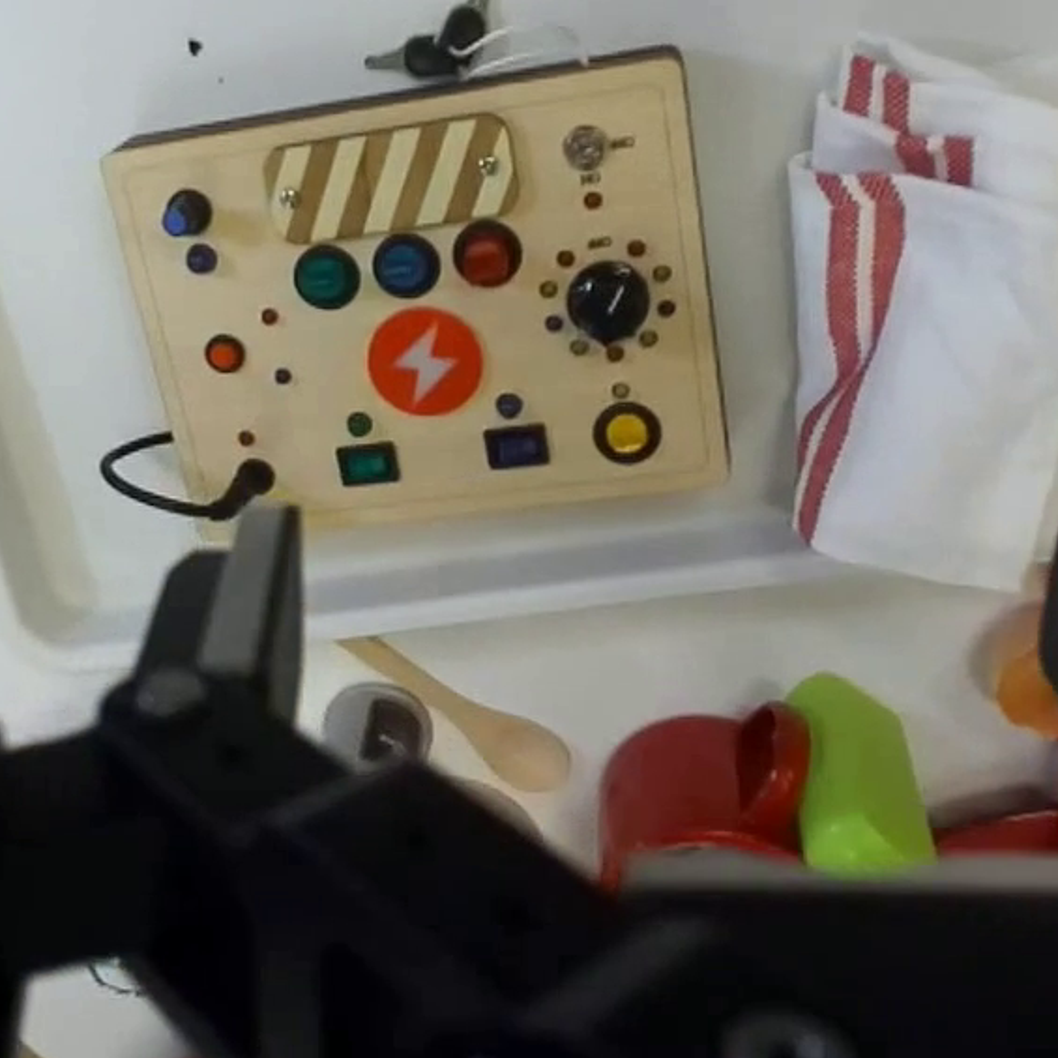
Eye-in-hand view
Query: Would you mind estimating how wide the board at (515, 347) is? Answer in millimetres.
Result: 194 mm
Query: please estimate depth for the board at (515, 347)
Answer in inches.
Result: 18.3 in
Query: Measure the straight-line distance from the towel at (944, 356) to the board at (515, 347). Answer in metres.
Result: 0.135 m
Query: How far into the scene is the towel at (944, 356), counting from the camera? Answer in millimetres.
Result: 410 mm
